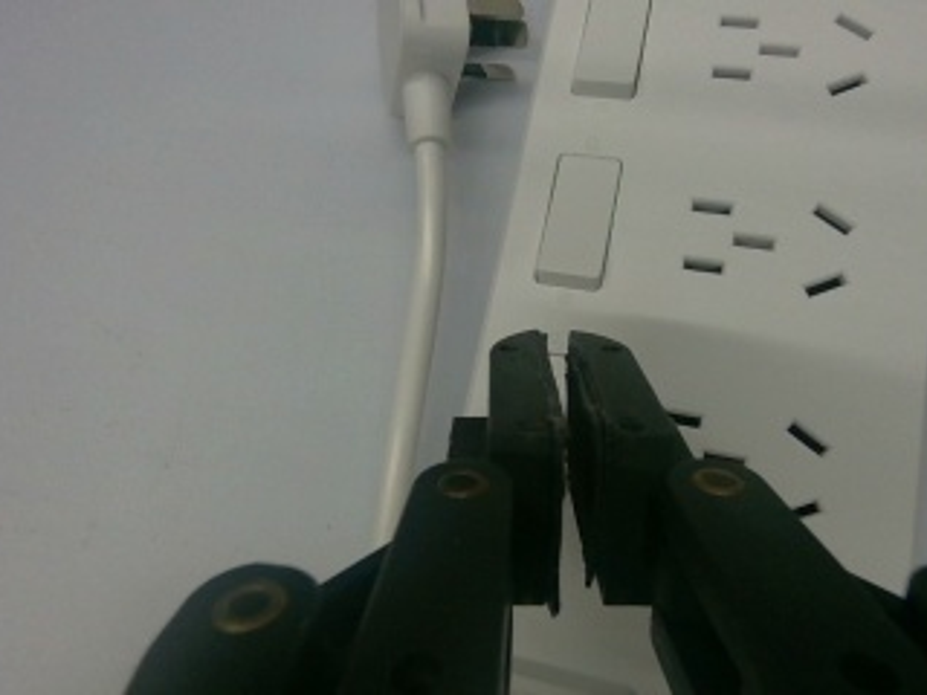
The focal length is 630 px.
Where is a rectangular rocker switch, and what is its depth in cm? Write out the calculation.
Position in the image: (577, 221)
Edges: (567, 285), (589, 156)
Span in the image = sqrt((589 - 567)^2 + (285 - 156)^2) = 131 px
Real span ≈ 2.9 cm
Depth = focal length * real span / span in the image = 630 * 2.9 / 131 = 13.9 cm
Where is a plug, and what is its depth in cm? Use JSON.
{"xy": [447, 36], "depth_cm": 14.3}
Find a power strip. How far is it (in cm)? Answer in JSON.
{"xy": [887, 175], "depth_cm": 12.4}
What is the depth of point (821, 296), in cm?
12.1
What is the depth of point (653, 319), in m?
0.13
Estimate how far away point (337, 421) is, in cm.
15.9
